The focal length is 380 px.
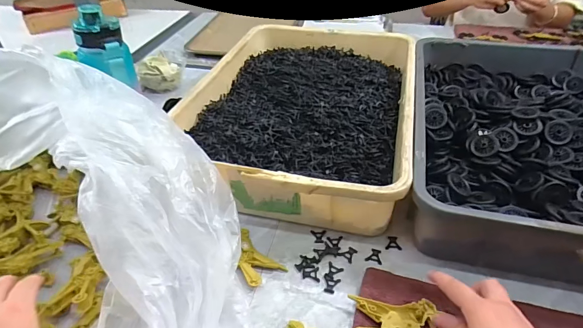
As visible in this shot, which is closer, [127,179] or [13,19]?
[127,179]

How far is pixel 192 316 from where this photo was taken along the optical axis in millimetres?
377

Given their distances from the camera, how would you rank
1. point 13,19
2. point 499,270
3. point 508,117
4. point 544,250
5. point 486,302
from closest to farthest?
1. point 486,302
2. point 544,250
3. point 499,270
4. point 508,117
5. point 13,19

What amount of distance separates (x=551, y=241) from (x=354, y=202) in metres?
0.21

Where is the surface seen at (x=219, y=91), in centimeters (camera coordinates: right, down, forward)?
(-13.6, -13.7, 71.1)

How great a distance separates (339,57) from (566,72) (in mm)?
439

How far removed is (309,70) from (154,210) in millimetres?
457

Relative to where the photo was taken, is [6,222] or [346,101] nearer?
[6,222]

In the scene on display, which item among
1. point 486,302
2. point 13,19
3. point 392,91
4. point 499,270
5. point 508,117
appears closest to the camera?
point 486,302

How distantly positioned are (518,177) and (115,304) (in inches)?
21.01

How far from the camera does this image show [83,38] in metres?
0.58

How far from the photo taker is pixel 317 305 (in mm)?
423

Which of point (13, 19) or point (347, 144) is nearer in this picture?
point (347, 144)

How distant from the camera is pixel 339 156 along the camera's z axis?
1.871 feet

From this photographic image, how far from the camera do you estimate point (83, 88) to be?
424 millimetres

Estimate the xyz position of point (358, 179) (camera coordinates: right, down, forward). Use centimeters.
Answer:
(9.5, 2.2, 53.0)

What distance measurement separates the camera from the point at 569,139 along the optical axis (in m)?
0.55

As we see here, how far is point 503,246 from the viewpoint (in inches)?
16.74

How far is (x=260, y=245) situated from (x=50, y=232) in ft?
0.94

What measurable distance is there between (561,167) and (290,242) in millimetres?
392

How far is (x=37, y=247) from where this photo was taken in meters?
0.46

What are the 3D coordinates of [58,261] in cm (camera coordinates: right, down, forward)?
(-29.2, 12.3, 47.2)

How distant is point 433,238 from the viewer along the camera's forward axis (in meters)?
0.46
